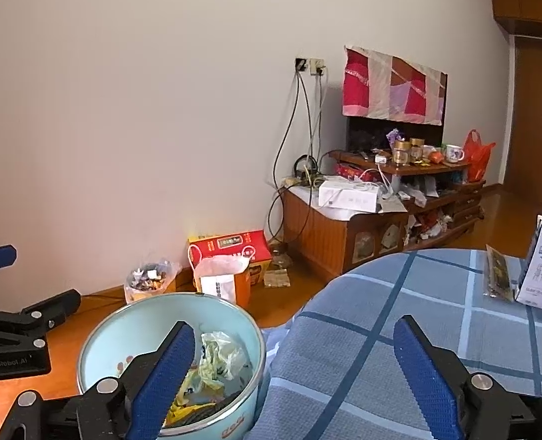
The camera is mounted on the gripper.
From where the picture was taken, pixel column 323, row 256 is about 1.45 m away.
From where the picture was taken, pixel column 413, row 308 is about 0.36 m away.
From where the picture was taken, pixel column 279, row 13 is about 1.31 m away.
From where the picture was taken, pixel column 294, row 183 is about 1.58 m away.
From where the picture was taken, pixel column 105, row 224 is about 1.25 m away.
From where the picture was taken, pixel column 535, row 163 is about 2.70 m away.
